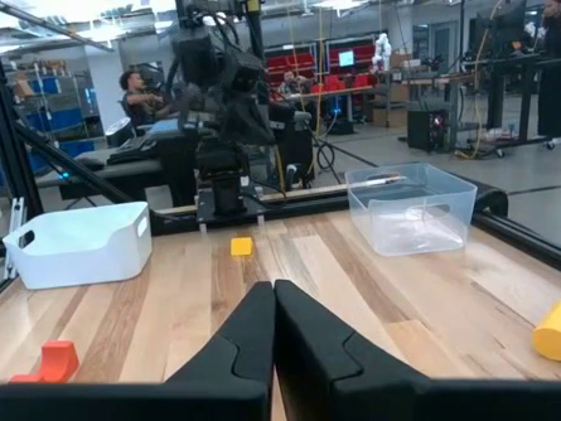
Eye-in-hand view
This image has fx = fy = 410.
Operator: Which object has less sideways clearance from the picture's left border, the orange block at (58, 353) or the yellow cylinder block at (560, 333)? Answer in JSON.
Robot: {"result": "the orange block"}
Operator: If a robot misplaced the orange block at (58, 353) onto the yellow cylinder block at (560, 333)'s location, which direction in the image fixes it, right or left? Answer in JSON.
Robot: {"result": "left"}
